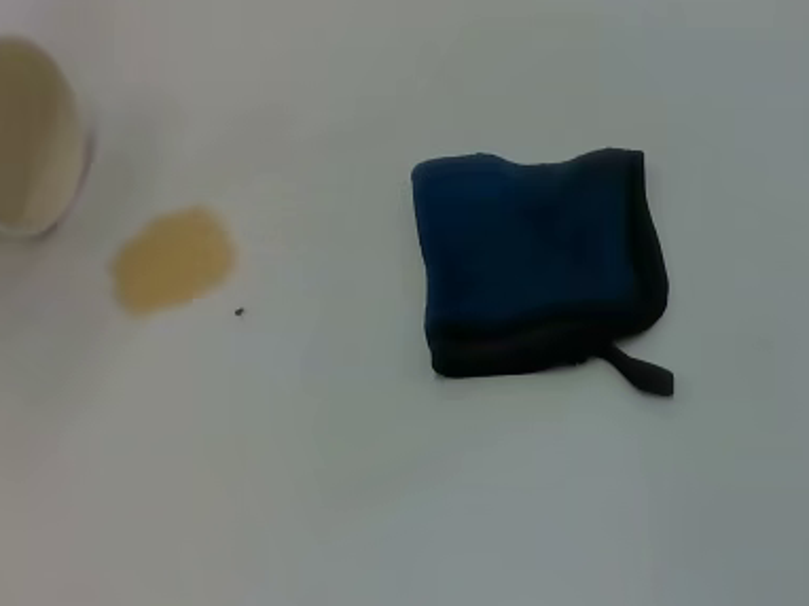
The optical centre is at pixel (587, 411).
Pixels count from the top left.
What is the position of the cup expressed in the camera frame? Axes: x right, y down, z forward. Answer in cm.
[-27.0, -13.5, 60.0]
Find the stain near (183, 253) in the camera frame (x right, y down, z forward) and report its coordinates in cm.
[-19.0, -7.4, 60.8]
